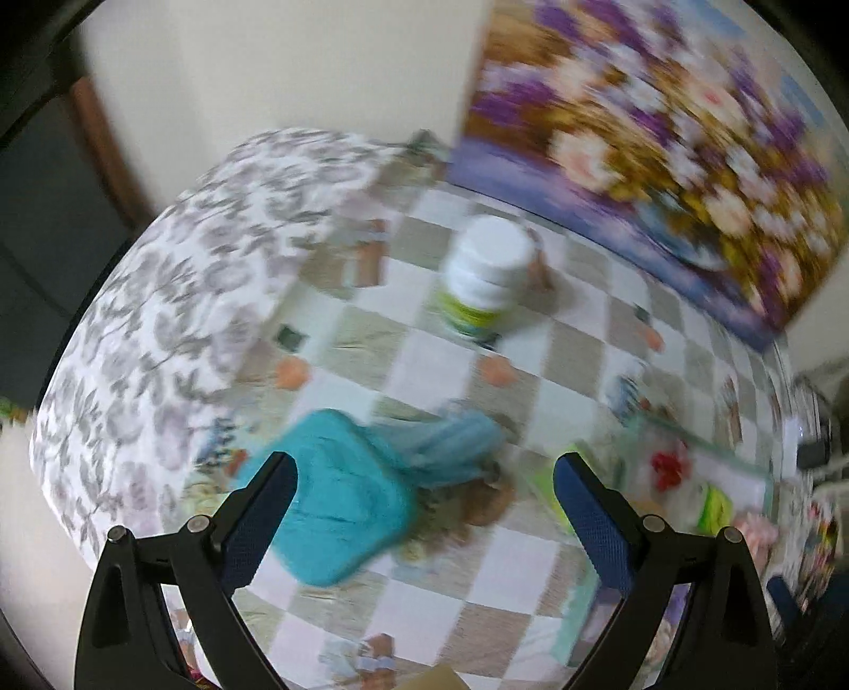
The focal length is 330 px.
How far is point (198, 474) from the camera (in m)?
0.215
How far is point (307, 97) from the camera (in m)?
0.392
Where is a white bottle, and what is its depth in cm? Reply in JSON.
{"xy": [484, 274], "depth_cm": 20.5}
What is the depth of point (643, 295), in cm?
33.3
